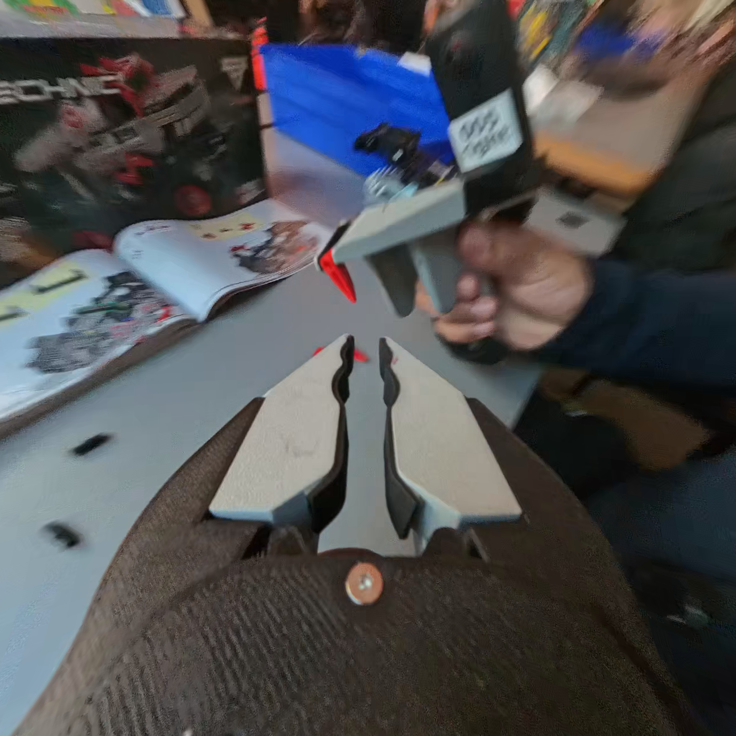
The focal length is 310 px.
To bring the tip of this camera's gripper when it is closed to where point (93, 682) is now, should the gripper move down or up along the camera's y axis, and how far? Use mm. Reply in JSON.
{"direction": "down", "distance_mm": 56}

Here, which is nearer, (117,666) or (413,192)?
(117,666)

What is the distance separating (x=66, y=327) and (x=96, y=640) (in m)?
0.254

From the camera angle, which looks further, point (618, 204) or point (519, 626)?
point (618, 204)

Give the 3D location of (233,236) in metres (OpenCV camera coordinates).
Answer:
(-0.142, -0.138, 0.325)

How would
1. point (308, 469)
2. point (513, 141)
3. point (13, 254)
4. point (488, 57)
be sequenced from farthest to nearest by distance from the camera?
point (13, 254), point (513, 141), point (488, 57), point (308, 469)

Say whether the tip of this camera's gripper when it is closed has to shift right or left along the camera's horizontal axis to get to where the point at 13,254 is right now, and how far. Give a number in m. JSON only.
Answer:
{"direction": "left", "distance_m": 0.266}

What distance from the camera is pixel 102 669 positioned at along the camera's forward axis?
4.3cm

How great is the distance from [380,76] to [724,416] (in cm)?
72.2

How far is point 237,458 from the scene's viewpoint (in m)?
0.076

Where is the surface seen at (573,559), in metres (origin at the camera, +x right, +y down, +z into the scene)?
(0.038, 0.035, 0.057)

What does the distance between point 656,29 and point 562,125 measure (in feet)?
11.003

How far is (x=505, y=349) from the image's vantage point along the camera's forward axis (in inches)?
9.51

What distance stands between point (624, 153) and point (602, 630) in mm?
678

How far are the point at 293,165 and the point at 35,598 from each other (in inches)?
20.62

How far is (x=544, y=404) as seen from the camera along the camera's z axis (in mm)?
368

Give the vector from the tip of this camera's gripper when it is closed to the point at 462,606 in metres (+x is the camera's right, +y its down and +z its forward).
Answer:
(0.015, 0.051, -0.105)

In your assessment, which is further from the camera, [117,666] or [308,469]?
[308,469]

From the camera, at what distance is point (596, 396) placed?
1061mm

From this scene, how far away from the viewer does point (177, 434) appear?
19.1 cm

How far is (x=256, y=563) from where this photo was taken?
52 millimetres

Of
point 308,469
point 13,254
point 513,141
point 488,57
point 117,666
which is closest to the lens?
point 117,666

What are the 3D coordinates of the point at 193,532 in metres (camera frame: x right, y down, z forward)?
(-0.034, 0.032, 0.061)

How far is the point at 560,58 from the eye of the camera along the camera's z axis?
652mm

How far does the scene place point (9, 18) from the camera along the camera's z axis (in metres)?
0.204

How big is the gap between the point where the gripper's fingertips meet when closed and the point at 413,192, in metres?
0.249

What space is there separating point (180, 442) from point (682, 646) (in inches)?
10.68
